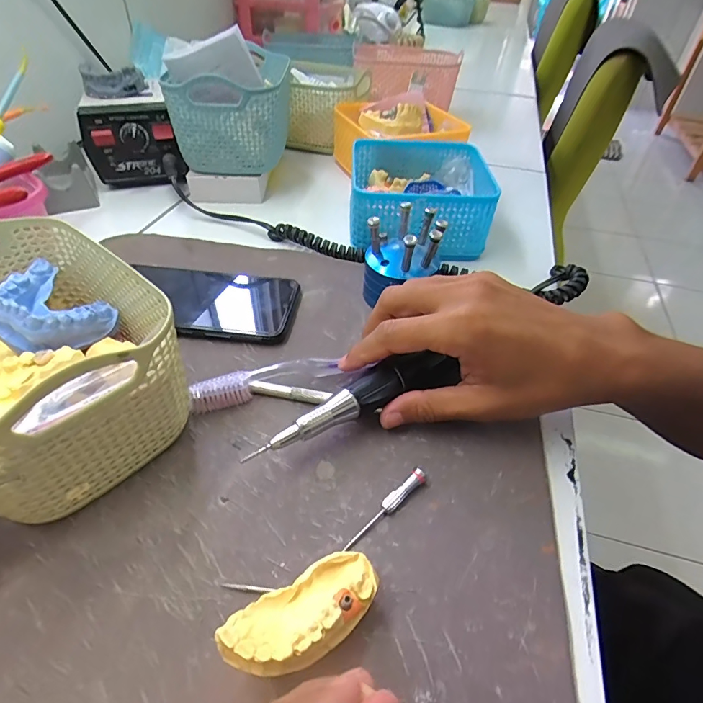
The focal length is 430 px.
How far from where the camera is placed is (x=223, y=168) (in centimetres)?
45.3

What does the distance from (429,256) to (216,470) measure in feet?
0.67

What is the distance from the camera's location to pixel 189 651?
7.12 inches

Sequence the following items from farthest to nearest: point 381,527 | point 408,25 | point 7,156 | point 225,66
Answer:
point 408,25
point 225,66
point 7,156
point 381,527

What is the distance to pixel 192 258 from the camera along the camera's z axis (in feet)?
1.32

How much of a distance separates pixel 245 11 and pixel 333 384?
2.780 ft

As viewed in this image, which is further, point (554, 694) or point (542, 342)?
point (542, 342)

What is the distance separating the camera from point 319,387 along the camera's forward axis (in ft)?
0.95

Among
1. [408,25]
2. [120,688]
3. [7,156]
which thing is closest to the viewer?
[120,688]

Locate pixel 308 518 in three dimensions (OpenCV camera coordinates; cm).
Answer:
(-2.2, 8.6, 22.4)

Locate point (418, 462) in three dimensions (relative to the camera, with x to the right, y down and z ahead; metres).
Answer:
(0.039, 0.064, 0.252)

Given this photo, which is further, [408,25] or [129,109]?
[408,25]

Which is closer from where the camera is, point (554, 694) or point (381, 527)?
point (554, 694)

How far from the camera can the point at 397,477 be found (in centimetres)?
24.3

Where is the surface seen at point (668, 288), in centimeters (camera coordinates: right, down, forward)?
(141.8, -28.2, 194.1)

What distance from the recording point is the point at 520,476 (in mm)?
247

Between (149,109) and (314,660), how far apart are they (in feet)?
1.65

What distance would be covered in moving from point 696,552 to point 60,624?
127.7 cm

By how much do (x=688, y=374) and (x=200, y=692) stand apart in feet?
0.96

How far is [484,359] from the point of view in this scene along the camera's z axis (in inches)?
8.95

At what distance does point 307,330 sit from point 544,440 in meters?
0.18

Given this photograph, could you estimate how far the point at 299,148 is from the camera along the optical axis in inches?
23.29

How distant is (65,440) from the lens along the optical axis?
185mm
